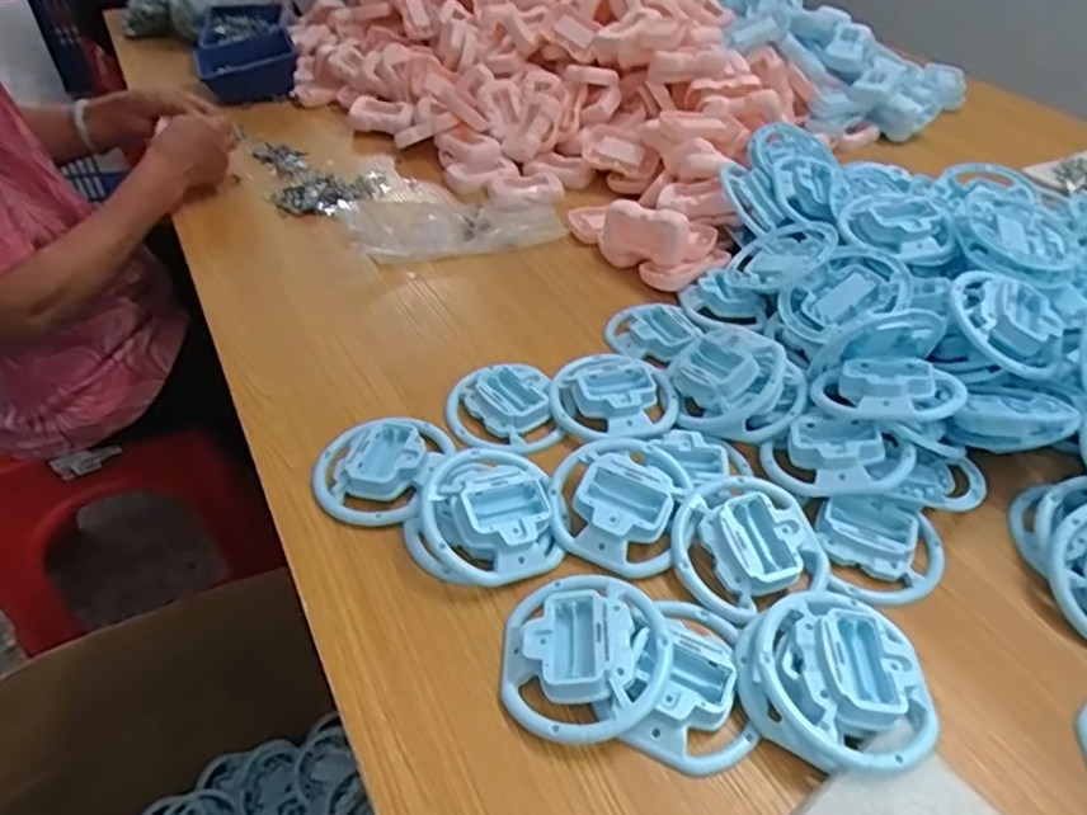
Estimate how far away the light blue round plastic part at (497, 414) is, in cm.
59.2
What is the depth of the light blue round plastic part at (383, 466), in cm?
53.9
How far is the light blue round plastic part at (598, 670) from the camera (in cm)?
43.2
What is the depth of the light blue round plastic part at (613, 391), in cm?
59.4
